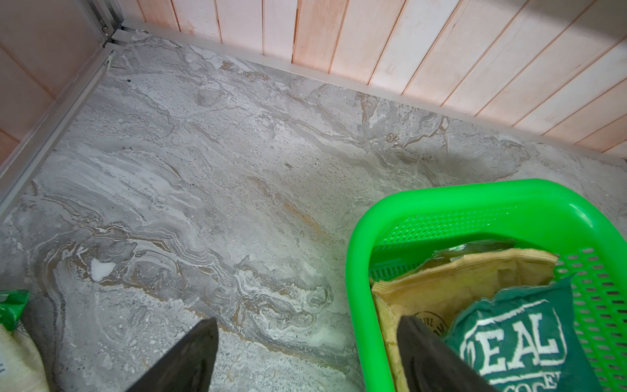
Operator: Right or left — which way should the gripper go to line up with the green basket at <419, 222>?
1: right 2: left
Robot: 1
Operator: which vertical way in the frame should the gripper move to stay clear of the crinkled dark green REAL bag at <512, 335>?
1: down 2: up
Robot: 2
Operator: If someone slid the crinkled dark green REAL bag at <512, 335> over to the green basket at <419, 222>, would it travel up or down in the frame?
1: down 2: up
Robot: 2
